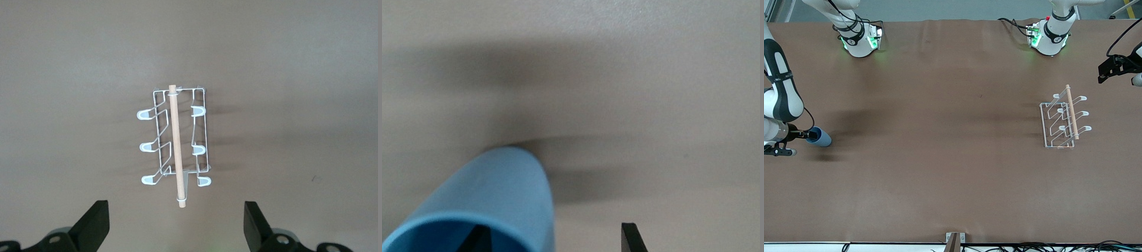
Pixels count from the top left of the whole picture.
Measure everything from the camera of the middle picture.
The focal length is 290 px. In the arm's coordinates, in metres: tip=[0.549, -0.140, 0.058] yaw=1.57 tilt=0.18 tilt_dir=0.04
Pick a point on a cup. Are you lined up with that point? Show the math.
Cup: at (497, 191)
Where the gripper would land: (555, 234)
Gap right in the image: about -0.025 m
Gap up in the image: about 0.037 m
Image right, in the arm's axes = (cos(yaw), sin(yaw)) = (cos(1.57), sin(1.57)) = (0.001, 1.000)
Image up, in the arm's axes = (-sin(yaw), cos(yaw)) = (-1.000, 0.001)
Move = gap right * image right + gap up * image up = -0.025 * (0.001, 1.000) + 0.037 * (-1.000, 0.001) = (-0.037, -0.025) m
New position = tip + move = (0.549, -0.140) + (-0.037, -0.025) = (0.512, -0.165) m
Length of the move = sqrt((-0.037)^2 + (-0.025)^2) = 0.045 m
Lined up (within 0.02 m)? 0.045 >= 0.02, so no
